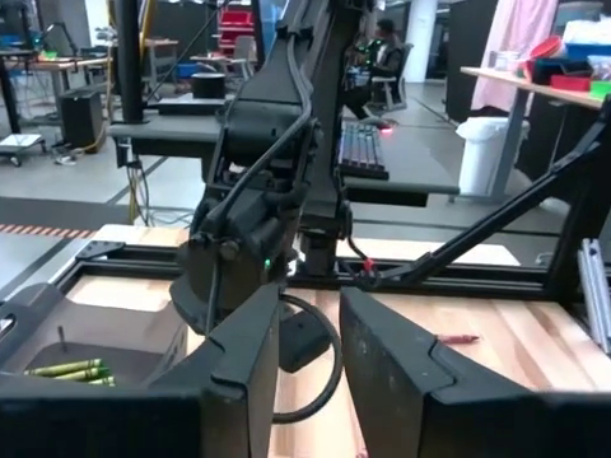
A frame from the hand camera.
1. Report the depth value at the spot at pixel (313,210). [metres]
About 0.56 m
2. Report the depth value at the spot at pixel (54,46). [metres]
About 4.17 m
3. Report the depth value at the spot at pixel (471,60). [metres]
About 4.46 m
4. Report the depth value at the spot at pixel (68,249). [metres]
About 2.29 m
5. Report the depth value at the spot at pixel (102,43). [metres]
About 4.68 m
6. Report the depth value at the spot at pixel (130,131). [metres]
About 0.90 m
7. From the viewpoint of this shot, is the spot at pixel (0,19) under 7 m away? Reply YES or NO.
YES
